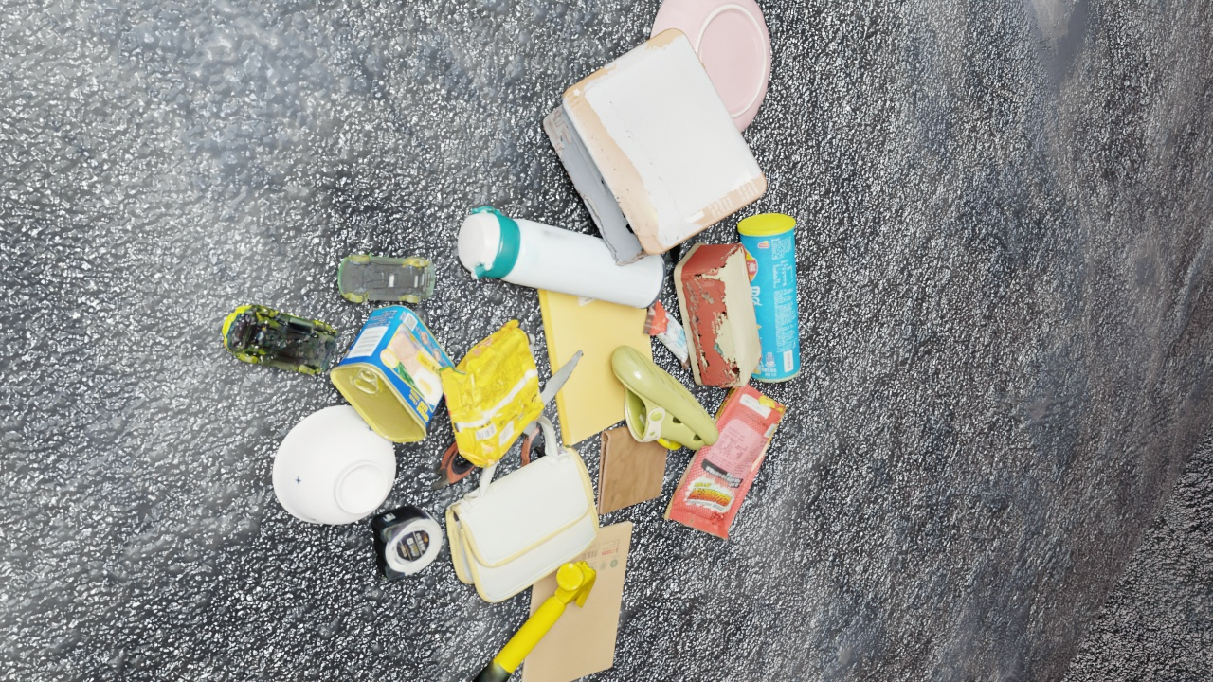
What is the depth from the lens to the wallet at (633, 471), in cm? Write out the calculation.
Opposite edges: (622, 426), (622, 508)
Real size across the line of sight ≈ 10.2 cm
Apparent size = 508 − 426 = 82 px
Focal length ≈ 870 px
Distance = focal length × real size / apparent size = 870 × 10.2 / 82 = 108.2 cm
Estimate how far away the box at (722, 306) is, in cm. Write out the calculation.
Opposite edges: (702, 243), (728, 388)
Real size across the line of sight ≈ 17.9 cm
Apparent size = √((728 − 702)² + (388 − 243)²) = 147 px
Distance = focal length × real size / apparent size = 870 × 17.9 / 147 = 105.9 cm
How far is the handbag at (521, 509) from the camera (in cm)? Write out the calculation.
Opposite edges: (460, 579), (583, 461)
Real size across the line of sight ≈ 18.3 cm
Apparent size = √((583 − 460)² + (579 − 461)²) = 170 px
Distance = focal length × real size / apparent size = 870 × 18.3 / 170 = 93.7 cm
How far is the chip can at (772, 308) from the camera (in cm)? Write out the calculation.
Opposite edges: (766, 213), (771, 382)
Real size across the line of sight ≈ 21.9 cm
Apparent size = √((771 − 766)² + (382 − 213)²) = 169 px
Distance = focal length × real size / apparent size = 870 × 21.9 / 169 = 112.7 cm
